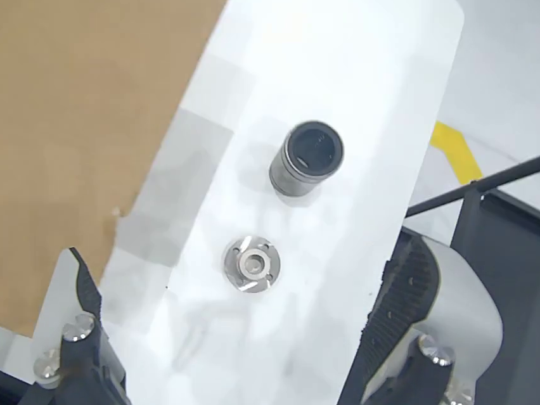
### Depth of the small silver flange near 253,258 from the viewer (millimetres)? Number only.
306

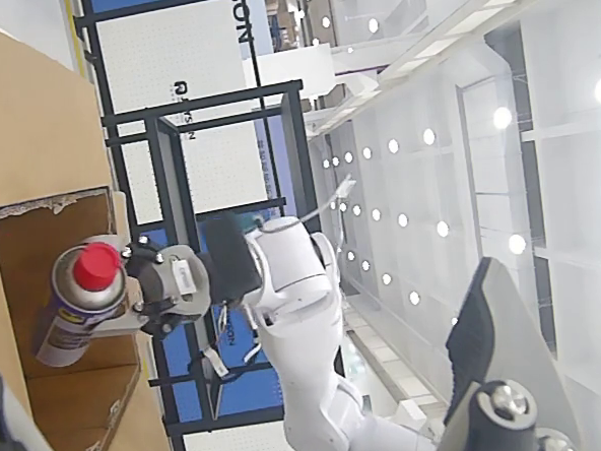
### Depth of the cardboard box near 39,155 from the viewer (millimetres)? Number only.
370

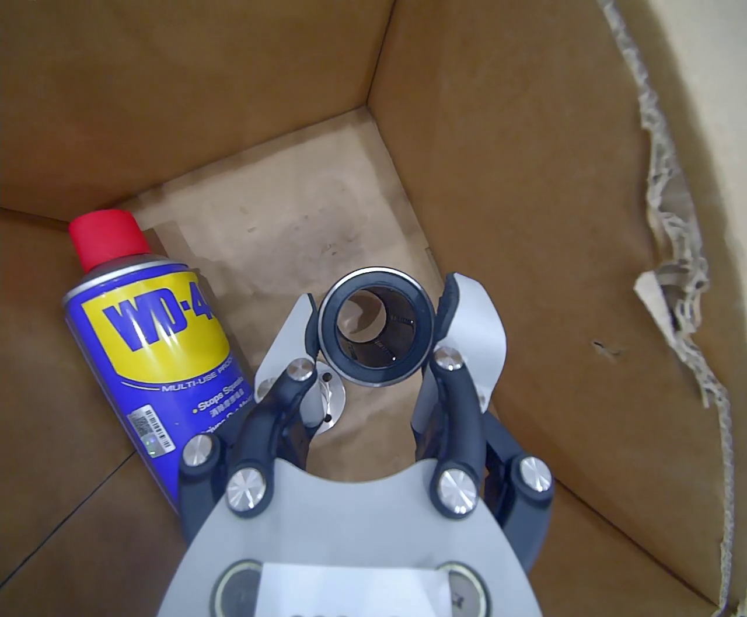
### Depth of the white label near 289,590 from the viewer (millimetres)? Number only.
42

